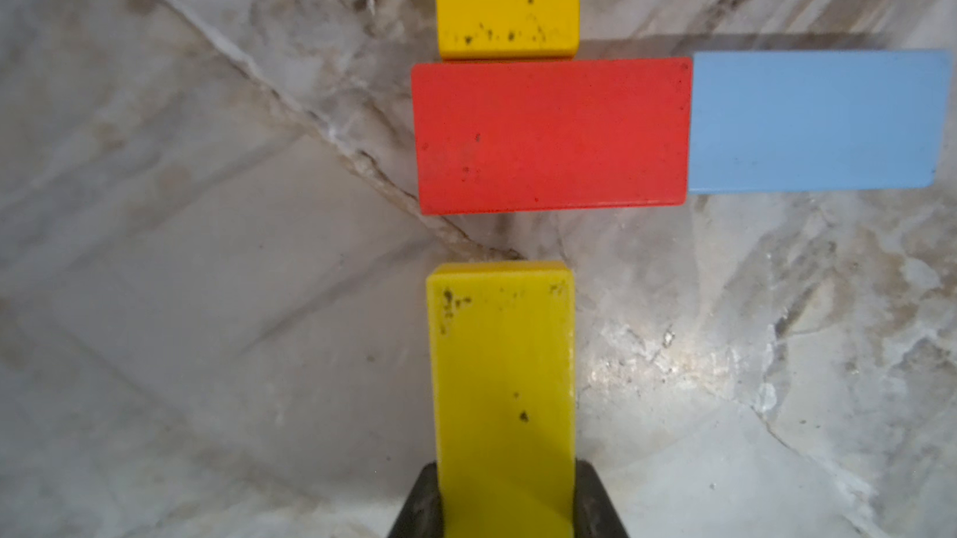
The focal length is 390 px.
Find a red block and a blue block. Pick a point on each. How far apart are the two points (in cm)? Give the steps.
Red block: pixel (549, 135), depth ≈ 8.4 cm
Blue block: pixel (816, 121), depth ≈ 8.7 cm
Difference in the image plane ≈ 6.0 cm
Depth difference = 8.7 - 8.4 = 0.3 cm
Total distance = sqrt(difference in the image plane^2 + depth difference^2) = sqrt(6.0^2 + 0.3^2) = 6.0 cm
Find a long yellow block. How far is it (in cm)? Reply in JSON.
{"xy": [504, 413], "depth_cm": 7.7}
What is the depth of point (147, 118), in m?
0.09
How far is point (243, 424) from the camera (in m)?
0.10
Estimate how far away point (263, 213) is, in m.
0.10
